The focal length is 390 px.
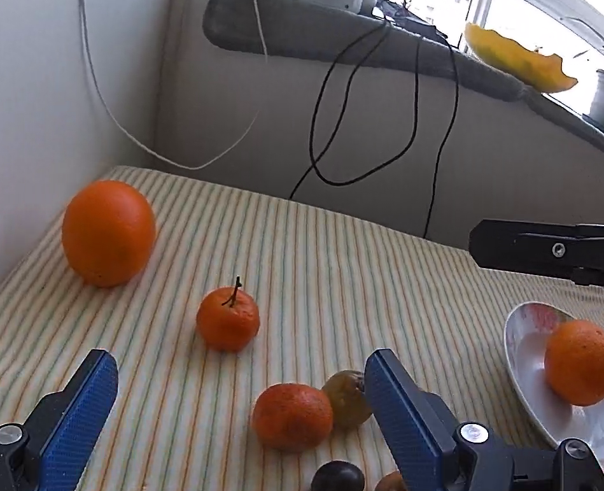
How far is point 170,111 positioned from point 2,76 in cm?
32.4

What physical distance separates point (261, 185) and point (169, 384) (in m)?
0.348

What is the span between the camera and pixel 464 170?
508 millimetres

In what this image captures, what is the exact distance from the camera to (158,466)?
152mm

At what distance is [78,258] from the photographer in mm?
209

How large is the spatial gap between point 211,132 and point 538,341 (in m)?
0.440

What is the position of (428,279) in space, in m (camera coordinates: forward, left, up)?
(0.343, -0.116, -0.031)

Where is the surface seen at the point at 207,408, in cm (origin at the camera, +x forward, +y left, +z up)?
(18.8, 4.7, -8.6)

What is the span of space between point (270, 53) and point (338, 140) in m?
0.134

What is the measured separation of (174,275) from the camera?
261 mm

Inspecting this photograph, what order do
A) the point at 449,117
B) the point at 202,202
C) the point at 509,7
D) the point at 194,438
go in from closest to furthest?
1. the point at 194,438
2. the point at 202,202
3. the point at 449,117
4. the point at 509,7

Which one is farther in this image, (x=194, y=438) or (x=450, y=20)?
(x=450, y=20)

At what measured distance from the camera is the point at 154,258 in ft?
0.886

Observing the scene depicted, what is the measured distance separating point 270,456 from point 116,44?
35.2 centimetres

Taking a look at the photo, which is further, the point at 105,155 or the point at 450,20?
the point at 450,20

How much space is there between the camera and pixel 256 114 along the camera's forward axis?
46.4cm

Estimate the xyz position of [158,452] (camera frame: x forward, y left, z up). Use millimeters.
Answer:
(158, 65, -99)

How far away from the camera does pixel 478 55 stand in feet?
1.734

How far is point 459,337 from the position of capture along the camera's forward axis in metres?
0.292

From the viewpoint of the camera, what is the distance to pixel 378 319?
28.7 cm

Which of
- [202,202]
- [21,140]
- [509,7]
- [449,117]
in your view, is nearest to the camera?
[21,140]

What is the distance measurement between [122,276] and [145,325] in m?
0.035

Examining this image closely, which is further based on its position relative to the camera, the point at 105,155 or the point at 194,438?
the point at 105,155
